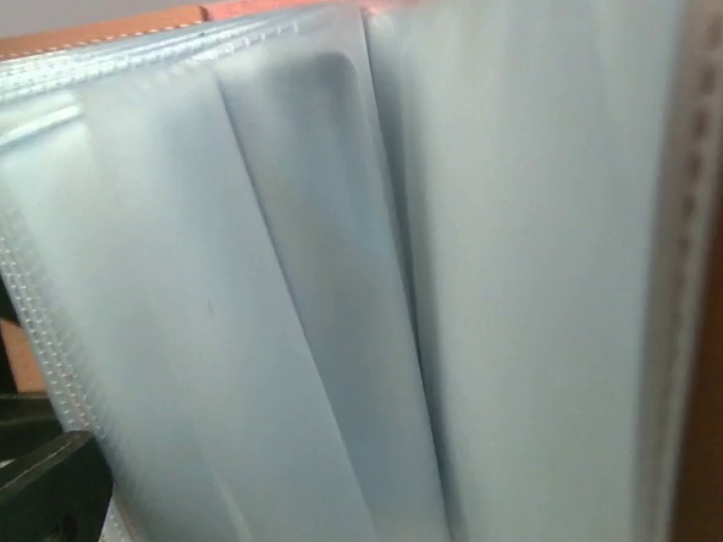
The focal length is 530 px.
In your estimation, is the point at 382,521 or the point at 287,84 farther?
the point at 382,521

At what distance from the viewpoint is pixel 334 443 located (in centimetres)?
9.4

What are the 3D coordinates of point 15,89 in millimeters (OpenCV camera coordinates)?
(-49, -25, 71)

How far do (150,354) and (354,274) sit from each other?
3.5 centimetres

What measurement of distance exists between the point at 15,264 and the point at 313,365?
0.163 feet

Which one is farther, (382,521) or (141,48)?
(382,521)

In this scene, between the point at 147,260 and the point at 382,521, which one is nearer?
the point at 147,260

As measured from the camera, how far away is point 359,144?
81 mm

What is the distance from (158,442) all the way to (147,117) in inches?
2.09

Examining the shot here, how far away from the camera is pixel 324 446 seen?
0.305 feet

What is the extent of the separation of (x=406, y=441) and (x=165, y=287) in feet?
0.171

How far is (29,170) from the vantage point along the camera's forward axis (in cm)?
7.4

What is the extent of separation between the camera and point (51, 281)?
0.079 metres

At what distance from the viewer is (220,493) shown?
0.091m

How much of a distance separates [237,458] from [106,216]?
0.045 metres

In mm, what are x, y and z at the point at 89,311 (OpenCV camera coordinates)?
(-43, 6, 81)

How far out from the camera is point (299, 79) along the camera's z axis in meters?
0.074

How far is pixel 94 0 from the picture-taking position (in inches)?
15.43

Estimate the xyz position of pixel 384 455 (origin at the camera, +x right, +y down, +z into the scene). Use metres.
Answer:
(0.004, 0.035, 0.098)

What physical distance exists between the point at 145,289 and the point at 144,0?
0.415 meters

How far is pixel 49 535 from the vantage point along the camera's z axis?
79mm
